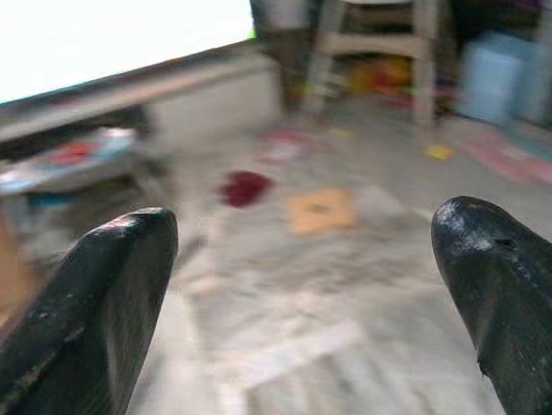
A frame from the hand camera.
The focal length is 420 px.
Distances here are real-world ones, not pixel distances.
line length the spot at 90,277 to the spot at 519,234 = 75 mm
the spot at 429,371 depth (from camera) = 886 mm
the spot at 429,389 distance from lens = 859 mm
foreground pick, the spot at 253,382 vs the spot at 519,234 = the spot at 519,234
